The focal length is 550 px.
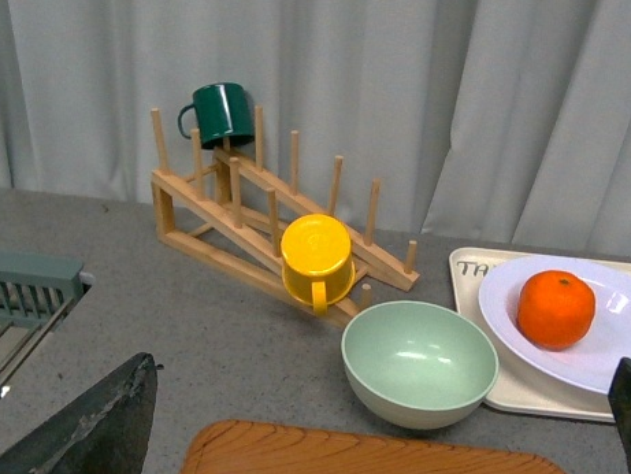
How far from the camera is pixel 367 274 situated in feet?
2.19

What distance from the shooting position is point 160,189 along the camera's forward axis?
26.59 inches

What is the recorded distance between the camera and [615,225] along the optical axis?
728 mm

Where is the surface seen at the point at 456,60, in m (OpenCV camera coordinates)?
(0.171, -0.213, 0.673)

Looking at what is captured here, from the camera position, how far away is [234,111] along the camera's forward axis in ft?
2.30

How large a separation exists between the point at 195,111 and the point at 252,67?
10.0 cm

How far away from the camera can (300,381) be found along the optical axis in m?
0.51

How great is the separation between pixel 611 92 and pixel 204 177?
506 mm

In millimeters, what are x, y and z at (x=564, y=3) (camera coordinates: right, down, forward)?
(282, -263, 625)

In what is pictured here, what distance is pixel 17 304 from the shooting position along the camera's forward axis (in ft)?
2.18

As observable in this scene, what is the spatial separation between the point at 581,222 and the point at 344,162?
327 mm

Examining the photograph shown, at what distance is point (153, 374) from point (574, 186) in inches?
27.77

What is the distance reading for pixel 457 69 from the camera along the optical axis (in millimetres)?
676

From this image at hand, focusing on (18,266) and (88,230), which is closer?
(18,266)

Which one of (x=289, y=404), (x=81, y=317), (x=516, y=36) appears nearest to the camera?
(x=289, y=404)

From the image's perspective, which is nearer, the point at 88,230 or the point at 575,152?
the point at 575,152

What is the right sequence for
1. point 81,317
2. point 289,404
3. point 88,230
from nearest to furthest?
point 289,404 < point 81,317 < point 88,230

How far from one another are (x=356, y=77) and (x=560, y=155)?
0.27 metres

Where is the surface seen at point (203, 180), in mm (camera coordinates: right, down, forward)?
(-146, -73, 722)

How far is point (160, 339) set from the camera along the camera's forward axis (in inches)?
21.69

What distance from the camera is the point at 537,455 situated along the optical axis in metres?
0.43

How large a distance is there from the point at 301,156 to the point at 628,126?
1.348ft

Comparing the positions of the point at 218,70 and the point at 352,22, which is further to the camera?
the point at 218,70
